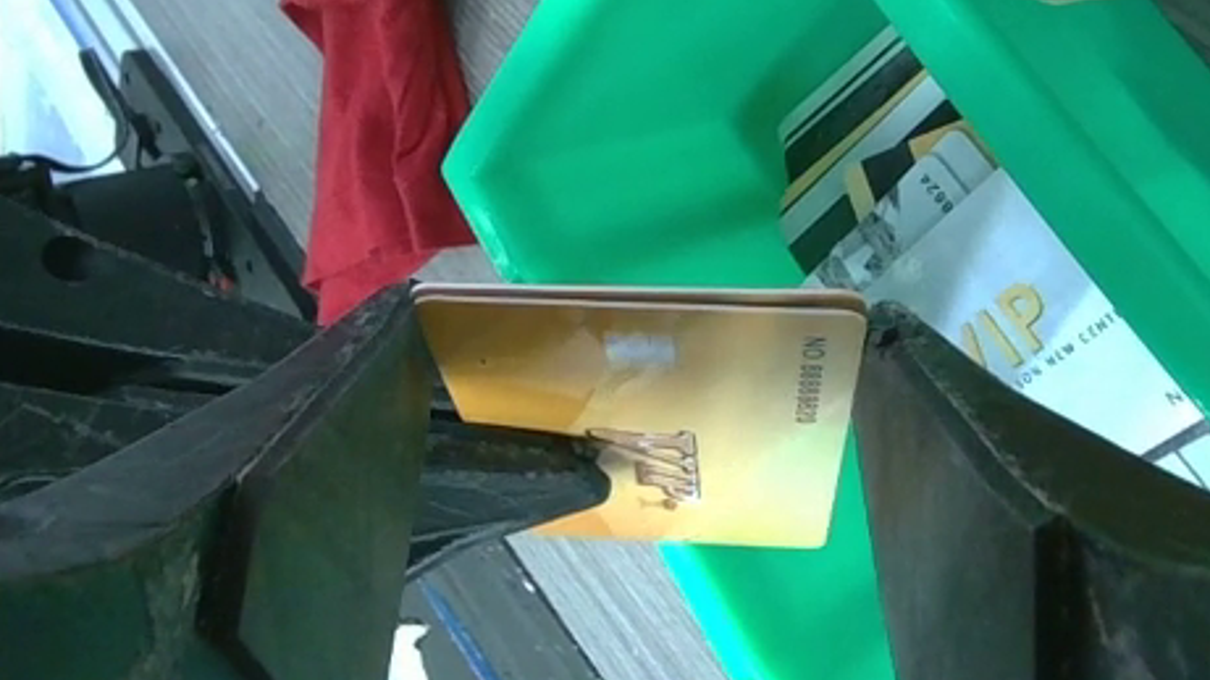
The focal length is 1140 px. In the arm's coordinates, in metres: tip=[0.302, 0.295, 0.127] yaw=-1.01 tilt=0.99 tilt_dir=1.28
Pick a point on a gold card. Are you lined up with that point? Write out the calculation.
Gold card: pixel (707, 389)
Going straight down, the gripper lands at: (981, 217)
Offset right in the image: about 0.007 m (measured parallel to the ground, though from here the point appears left of the landing spot)
Offset up in the image: about -0.009 m
Image right, in the arm's axes = (cos(yaw), sin(yaw)) = (cos(-1.01), sin(-1.01)) = (0.532, -0.847)
Image up, in the arm's axes = (-sin(yaw), cos(yaw)) = (0.847, 0.532)
Move = offset right * image right + offset up * image up = 0.007 * (0.532, -0.847) + (-0.009) * (0.847, 0.532) = (-0.004, -0.011) m
New position = tip + move = (0.302, 0.295) + (-0.004, -0.011) = (0.298, 0.284) m
Length of the move = sqrt((-0.004)^2 + (-0.011)^2) = 0.012 m
Lined up (within 0.02 m)? 0.012 < 0.02, so yes
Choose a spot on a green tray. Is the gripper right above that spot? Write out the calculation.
Green tray: pixel (715, 3)
Going straight down, the gripper lands at: (981, 217)
Offset right in the image: about -0.048 m
Offset up in the image: about 0.038 m
Image right, in the arm's axes = (cos(yaw), sin(yaw)) = (cos(-1.01), sin(-1.01)) = (0.532, -0.847)
Image up, in the arm's axes = (-sin(yaw), cos(yaw)) = (0.847, 0.532)
Move = offset right * image right + offset up * image up = -0.048 * (0.532, -0.847) + 0.038 * (0.847, 0.532) = (0.007, 0.061) m
New position = tip + move = (0.302, 0.295) + (0.007, 0.061) = (0.309, 0.356) m
Length of the move = sqrt(0.007^2 + 0.061^2) = 0.061 m
Lined up (within 0.02 m)? 0.061 >= 0.02, so no
